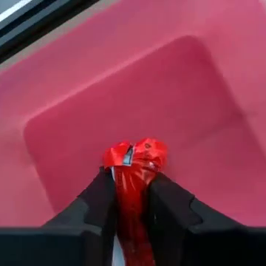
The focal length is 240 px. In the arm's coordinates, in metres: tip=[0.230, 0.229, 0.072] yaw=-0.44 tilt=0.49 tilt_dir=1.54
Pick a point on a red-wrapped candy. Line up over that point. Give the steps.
Red-wrapped candy: pixel (135, 166)
Going straight down, the gripper lands at: (129, 176)
Error right in the picture ≈ 0.005 m
Error up in the picture ≈ 0.005 m
Picture right, in the arm's axes = (cos(yaw), sin(yaw)) = (cos(-0.44), sin(-0.44)) = (0.905, -0.426)
Picture up, in the arm's axes = (-sin(yaw), cos(yaw)) = (0.426, 0.905)
Move = error right * picture right + error up * picture up = 0.005 * (0.905, -0.426) + 0.005 * (0.426, 0.905) = (0.007, 0.002) m
Target = tip + move = (0.230, 0.229) + (0.007, 0.002) = (0.237, 0.231) m
Length of the move = sqrt(0.007^2 + 0.002^2) = 0.007 m
Already lined up (within 0.02 m)? 0.007 < 0.02, so yes
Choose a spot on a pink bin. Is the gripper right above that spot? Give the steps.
Pink bin: pixel (238, 111)
Going straight down, the gripper lands at: (129, 176)
Error right in the picture ≈ 0.071 m
Error up in the picture ≈ 0.042 m
Picture right, in the arm's axes = (cos(yaw), sin(yaw)) = (cos(-0.44), sin(-0.44)) = (0.905, -0.426)
Picture up, in the arm's axes = (-sin(yaw), cos(yaw)) = (0.426, 0.905)
Move = error right * picture right + error up * picture up = 0.071 * (0.905, -0.426) + 0.042 * (0.426, 0.905) = (0.082, 0.008) m
Target = tip + move = (0.230, 0.229) + (0.082, 0.008) = (0.312, 0.237) m
Length of the move = sqrt(0.082^2 + 0.008^2) = 0.082 m
Lined up (within 0.02 m)? 0.082 >= 0.02, so no
